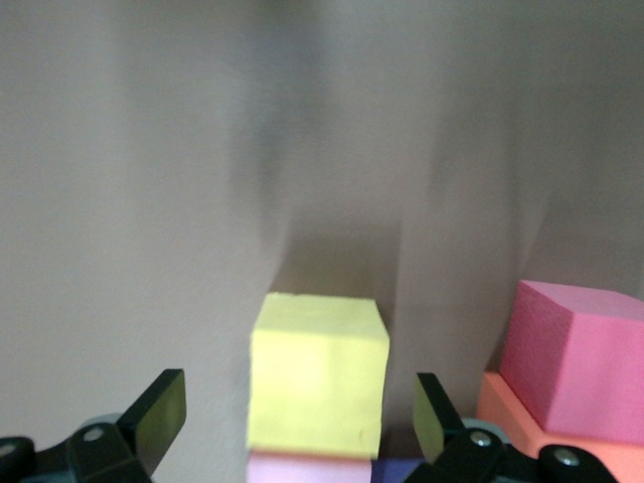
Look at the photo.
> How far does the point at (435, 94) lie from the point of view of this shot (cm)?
21.2 cm
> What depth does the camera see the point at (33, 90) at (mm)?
212 mm
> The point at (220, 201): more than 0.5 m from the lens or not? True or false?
False
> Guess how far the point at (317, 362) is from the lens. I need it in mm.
175 mm
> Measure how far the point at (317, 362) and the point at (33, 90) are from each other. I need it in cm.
21.2 cm
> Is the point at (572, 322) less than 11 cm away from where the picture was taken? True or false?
False
